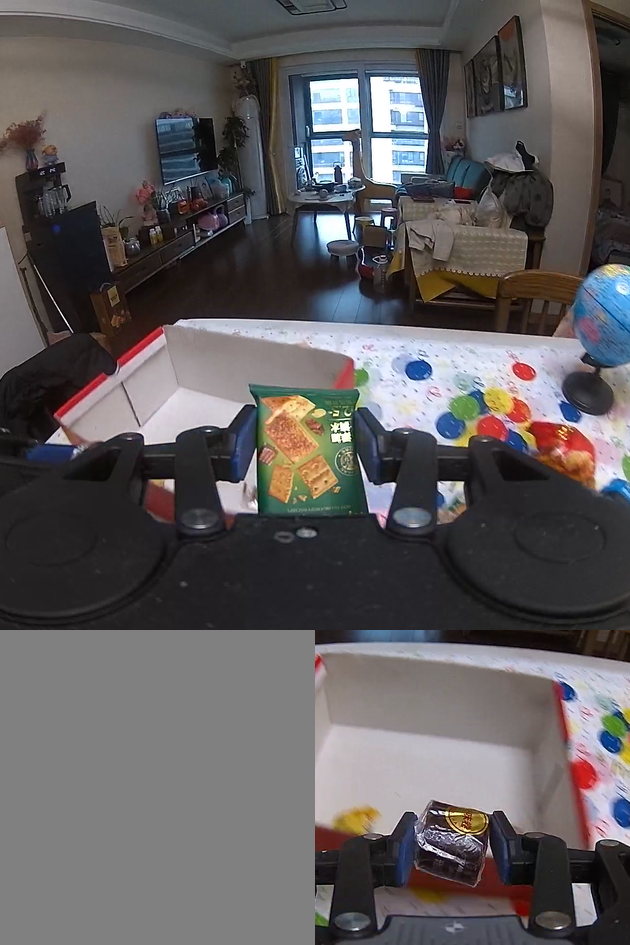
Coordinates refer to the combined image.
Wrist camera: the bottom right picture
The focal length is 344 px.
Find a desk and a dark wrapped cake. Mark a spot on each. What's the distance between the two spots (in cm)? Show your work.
Desk: pixel (600, 703), depth: about 53.2 cm
Dark wrapped cake: pixel (450, 847), depth: about 13.3 cm
Difference in the image plane: about 26.6 cm
Depth difference = 53.2 - 13.3 = 39.9 cm
Straight-line distance = sqrt(difference in the image plane^2 + depth difference^2) = sqrt(26.6^2 + 39.9^2) = 48.0 cm
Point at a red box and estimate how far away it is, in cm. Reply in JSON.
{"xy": [566, 748], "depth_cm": 30.4}
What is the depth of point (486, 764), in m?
0.414
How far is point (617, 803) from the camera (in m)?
0.388
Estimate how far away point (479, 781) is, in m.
0.394
